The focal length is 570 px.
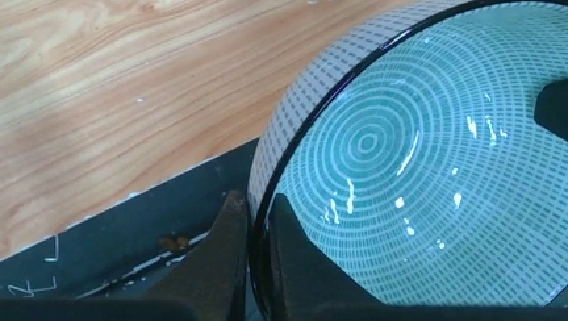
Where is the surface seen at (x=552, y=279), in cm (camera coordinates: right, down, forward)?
(7.8, 3.4, 16.8)

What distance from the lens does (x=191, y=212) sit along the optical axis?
0.278 meters

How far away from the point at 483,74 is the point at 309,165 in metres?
0.056

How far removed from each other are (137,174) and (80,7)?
3.07 inches

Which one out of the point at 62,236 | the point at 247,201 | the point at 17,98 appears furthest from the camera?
the point at 62,236

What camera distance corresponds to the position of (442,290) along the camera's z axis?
174 mm

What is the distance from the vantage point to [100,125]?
25.0 centimetres

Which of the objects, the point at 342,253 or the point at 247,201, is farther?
the point at 342,253

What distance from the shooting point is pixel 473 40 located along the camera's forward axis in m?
0.154

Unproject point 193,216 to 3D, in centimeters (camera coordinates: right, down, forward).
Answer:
(-4.5, 2.7, 27.9)

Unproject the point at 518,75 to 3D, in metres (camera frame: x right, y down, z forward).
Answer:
(0.066, -0.024, 0.161)

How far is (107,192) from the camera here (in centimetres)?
25.3

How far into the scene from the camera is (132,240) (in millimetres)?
274

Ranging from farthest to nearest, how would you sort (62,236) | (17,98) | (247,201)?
1. (62,236)
2. (17,98)
3. (247,201)

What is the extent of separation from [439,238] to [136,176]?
140 millimetres

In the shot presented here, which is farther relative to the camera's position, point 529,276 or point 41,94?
point 41,94

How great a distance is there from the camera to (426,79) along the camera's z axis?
162 mm

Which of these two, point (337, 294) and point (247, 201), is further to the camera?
point (247, 201)

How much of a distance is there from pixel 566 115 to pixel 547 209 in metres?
0.031

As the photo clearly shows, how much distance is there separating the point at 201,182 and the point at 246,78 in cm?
5.4

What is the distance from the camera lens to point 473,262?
17.5cm

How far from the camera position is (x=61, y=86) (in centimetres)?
24.5
